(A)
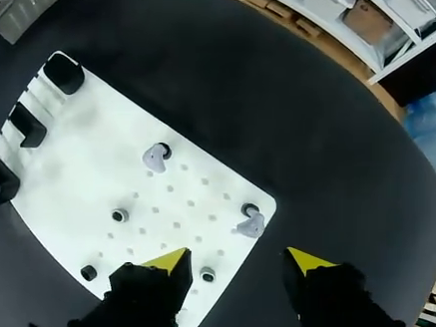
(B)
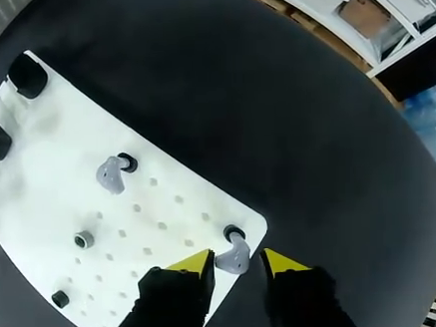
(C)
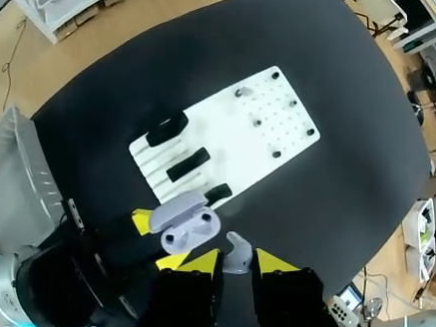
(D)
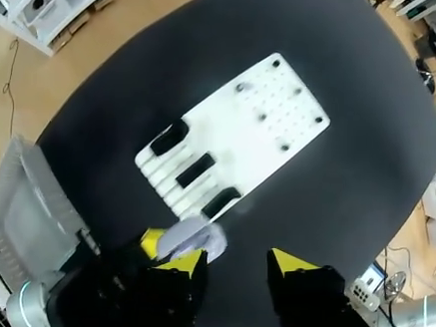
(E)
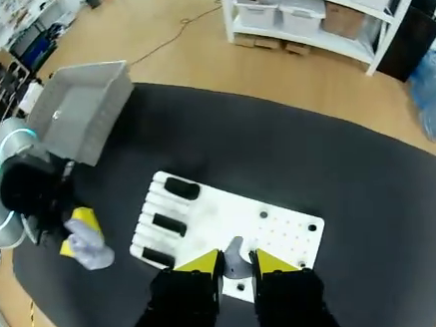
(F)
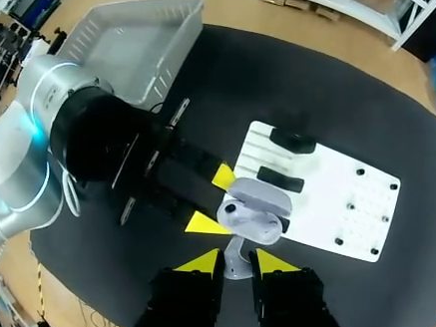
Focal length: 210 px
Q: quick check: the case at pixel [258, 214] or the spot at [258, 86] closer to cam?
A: case at pixel [258, 214]
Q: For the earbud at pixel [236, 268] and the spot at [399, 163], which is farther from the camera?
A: spot at [399, 163]
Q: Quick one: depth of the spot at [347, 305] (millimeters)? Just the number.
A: 265
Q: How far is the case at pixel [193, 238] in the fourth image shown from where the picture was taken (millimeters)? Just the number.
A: 149
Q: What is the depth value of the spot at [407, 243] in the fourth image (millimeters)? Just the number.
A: 1120
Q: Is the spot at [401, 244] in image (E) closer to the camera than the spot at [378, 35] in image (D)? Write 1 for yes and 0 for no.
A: 1
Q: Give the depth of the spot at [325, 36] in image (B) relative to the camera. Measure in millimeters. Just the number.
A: 1155
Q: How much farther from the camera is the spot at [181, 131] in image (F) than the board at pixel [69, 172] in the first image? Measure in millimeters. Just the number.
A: 202
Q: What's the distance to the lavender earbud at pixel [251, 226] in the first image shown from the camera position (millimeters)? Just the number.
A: 128
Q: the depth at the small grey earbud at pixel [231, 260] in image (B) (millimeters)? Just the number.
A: 93
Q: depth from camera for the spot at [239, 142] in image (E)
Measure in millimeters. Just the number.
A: 371
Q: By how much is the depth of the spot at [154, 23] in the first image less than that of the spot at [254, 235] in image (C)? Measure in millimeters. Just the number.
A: 140
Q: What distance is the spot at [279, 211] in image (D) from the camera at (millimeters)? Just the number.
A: 337
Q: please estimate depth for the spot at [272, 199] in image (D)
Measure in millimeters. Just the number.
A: 336
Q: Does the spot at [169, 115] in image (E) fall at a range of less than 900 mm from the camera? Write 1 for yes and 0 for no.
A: 1
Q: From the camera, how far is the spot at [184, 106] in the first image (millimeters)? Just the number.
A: 181
